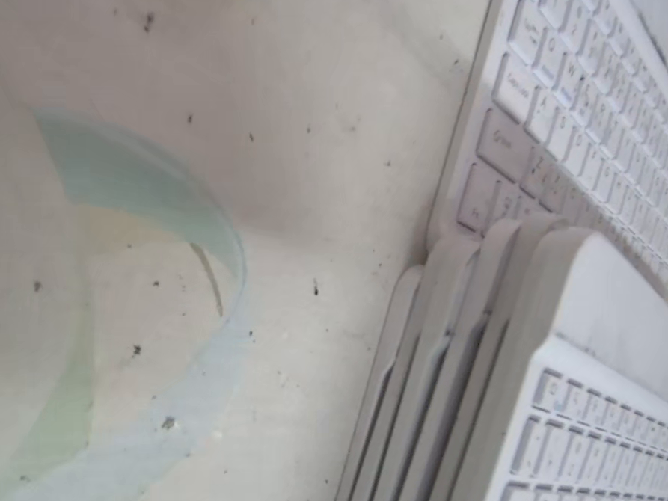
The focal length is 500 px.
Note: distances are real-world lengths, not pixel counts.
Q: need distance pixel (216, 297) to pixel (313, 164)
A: approximately 40 mm
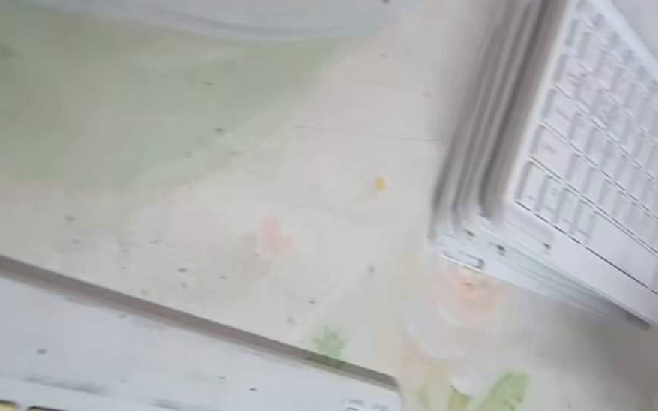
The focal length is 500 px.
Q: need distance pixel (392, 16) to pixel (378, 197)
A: approximately 78 mm
